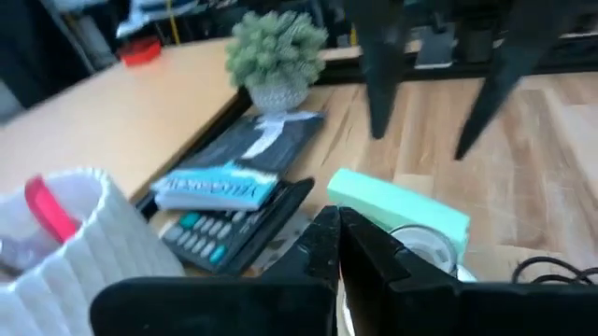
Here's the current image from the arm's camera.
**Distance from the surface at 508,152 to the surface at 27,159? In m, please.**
Best guess: 0.834 m.

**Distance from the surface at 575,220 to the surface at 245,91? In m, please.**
Best guess: 0.507 m.

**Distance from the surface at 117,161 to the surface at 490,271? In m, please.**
Best guess: 0.546 m.

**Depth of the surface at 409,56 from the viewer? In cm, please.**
50.4 cm, roughly.

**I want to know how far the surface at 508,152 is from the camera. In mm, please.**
Looks like 310 mm.

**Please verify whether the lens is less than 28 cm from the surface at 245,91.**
Nope

